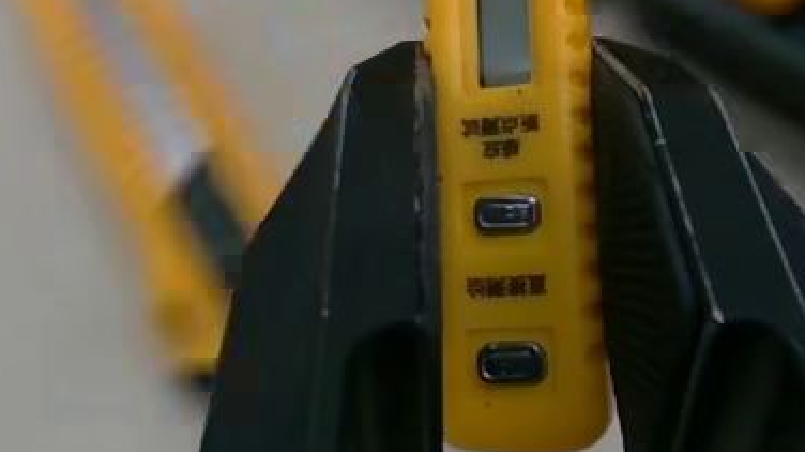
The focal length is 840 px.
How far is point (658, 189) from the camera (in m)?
0.07
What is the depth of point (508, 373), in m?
0.08
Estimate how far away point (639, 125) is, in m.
0.07
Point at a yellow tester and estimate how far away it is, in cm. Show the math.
Location: (510, 247)
Edges: (426, 32), (586, 25)
Size in pixels = sqrt((586 - 426)**2 + (32 - 25)**2) = 160 px
Actual size ~ 1.7 cm
Depth = focal length * actual size / size in pixels = 840 * 1.7 / 160 = 8.9 cm
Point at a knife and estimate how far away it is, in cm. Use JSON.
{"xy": [101, 86], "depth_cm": 18.5}
